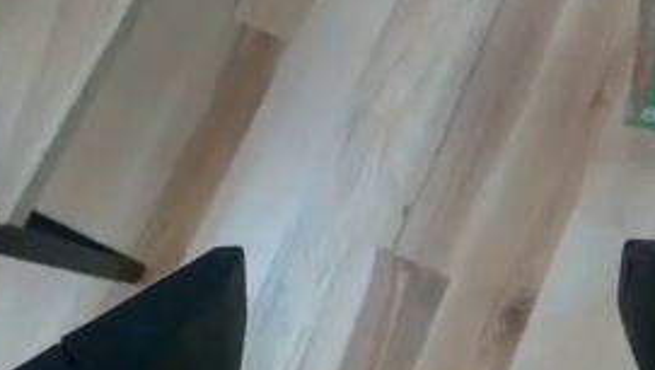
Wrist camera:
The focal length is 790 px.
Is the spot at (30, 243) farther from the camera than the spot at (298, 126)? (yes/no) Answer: No
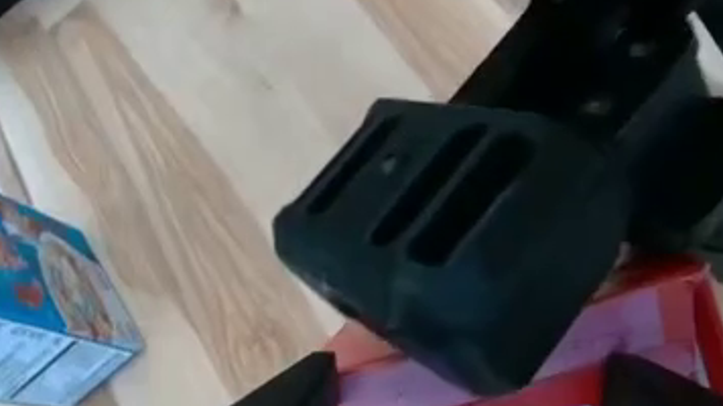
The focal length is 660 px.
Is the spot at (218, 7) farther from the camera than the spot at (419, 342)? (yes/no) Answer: Yes
